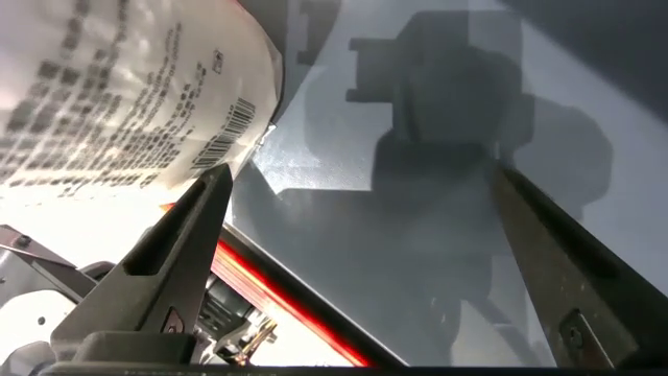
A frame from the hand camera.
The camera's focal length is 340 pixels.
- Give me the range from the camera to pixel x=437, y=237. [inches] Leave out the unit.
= 5.5
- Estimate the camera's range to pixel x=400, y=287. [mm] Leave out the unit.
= 141
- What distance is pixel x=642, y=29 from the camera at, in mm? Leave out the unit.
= 133
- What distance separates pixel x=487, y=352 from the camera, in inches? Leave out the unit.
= 5.4
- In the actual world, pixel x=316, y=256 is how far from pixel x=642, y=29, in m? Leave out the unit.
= 0.154
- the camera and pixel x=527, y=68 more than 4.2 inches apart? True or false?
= true
